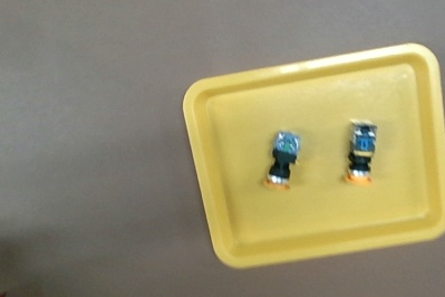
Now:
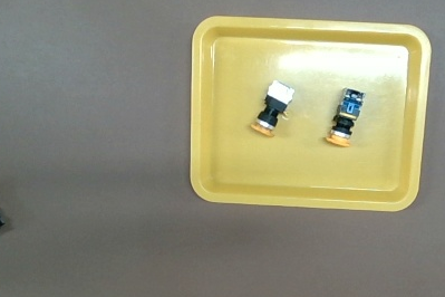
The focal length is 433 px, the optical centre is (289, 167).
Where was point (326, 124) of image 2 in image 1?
[341, 163]
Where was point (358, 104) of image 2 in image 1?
[372, 139]
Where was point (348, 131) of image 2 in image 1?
[366, 167]
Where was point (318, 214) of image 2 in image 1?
[352, 255]
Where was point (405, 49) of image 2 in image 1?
[410, 67]
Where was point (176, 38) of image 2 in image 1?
[166, 108]
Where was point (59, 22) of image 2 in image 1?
[43, 118]
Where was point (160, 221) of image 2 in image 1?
[192, 294]
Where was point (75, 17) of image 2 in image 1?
[57, 109]
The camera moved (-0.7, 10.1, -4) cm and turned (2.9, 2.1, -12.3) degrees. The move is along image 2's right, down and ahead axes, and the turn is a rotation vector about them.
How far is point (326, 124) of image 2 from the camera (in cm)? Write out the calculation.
In image 1: (341, 163)
Lens distortion: small
Without the rotation = (341, 163) rotated by (-2.9, -2.1, 12.3) degrees = (322, 194)
Disparity in y = 194 - 124 = 70 px
Pixels from centre = 194 - 167 = 27 px
Depth = (focal length * move down - pixels from centre * move ahead) / disparity = (433 * 10.1 - 27 * (-4)) / 70 = (4373.3 - (-108)) / 70 = 4481.3 / 70 = 64.0 cm
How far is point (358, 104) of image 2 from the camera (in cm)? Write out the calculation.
In image 1: (372, 139)
Lens distortion: small
Without the rotation = (372, 139) rotated by (-2.9, -2.1, 12.3) degrees = (357, 177)
Disparity in y = 177 - 104 = 73 px
Pixels from centre = 177 - 167 = 10 px
Depth = (focal length * move down - pixels from centre * move ahead) / disparity = (433 * 10.1 - 10 * (-4)) / 73 = (4373.3 - (-40)) / 73 = 4413.3 / 73 = 60.5 cm
